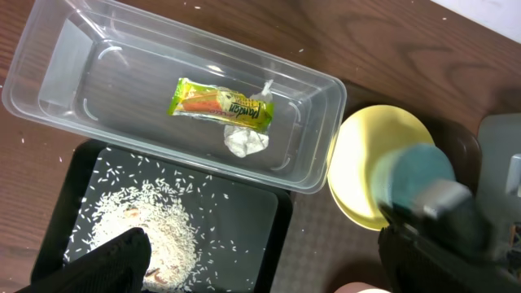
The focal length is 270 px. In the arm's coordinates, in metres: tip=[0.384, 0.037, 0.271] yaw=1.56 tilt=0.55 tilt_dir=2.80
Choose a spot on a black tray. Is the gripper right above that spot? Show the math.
Black tray: pixel (254, 268)
Going straight down, the gripper lands at: (220, 183)
Gap right in the picture: about 0.049 m
Gap up in the picture: about -0.119 m
Picture right, in the arm's axes = (cos(yaw), sin(yaw)) = (cos(1.56), sin(1.56)) = (0.011, 1.000)
Picture up, in the arm's axes = (-sin(yaw), cos(yaw)) = (-1.000, 0.011)
Move = gap right * picture right + gap up * picture up = 0.049 * (0.011, 1.000) + (-0.119) * (-1.000, 0.011) = (0.120, 0.048) m
Target = tip + move = (0.384, 0.037) + (0.120, 0.048) = (0.504, 0.085) m
Distance to move = sqrt(0.120^2 + 0.048^2) = 0.129 m
Lined up (within 0.02 m)? 0.129 >= 0.02, so no
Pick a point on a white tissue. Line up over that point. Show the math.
White tissue: pixel (245, 142)
Going straight down, the gripper lands at: (220, 183)
Gap right in the picture: about 0.028 m
Gap up in the picture: about 0.056 m
Picture right, in the arm's axes = (cos(yaw), sin(yaw)) = (cos(1.56), sin(1.56)) = (0.011, 1.000)
Picture up, in the arm's axes = (-sin(yaw), cos(yaw)) = (-1.000, 0.011)
Move = gap right * picture right + gap up * picture up = 0.028 * (0.011, 1.000) + 0.056 * (-1.000, 0.011) = (-0.056, 0.029) m
Target = tip + move = (0.384, 0.037) + (-0.056, 0.029) = (0.328, 0.066) m
Distance to move = sqrt((-0.056)^2 + 0.029^2) = 0.063 m
Lined up to begin with (within 0.02 m)? 0.063 >= 0.02, so no
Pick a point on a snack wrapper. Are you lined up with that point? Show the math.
Snack wrapper: pixel (201, 101)
Going straight down, the gripper lands at: (220, 183)
Gap right in the picture: about -0.029 m
Gap up in the picture: about 0.107 m
Picture right, in the arm's axes = (cos(yaw), sin(yaw)) = (cos(1.56), sin(1.56)) = (0.011, 1.000)
Picture up, in the arm's axes = (-sin(yaw), cos(yaw)) = (-1.000, 0.011)
Move = gap right * picture right + gap up * picture up = -0.029 * (0.011, 1.000) + 0.107 * (-1.000, 0.011) = (-0.107, -0.028) m
Target = tip + move = (0.384, 0.037) + (-0.107, -0.028) = (0.277, 0.009) m
Distance to move = sqrt((-0.107)^2 + (-0.028)^2) = 0.111 m
Lined up (within 0.02 m)? 0.111 >= 0.02, so no
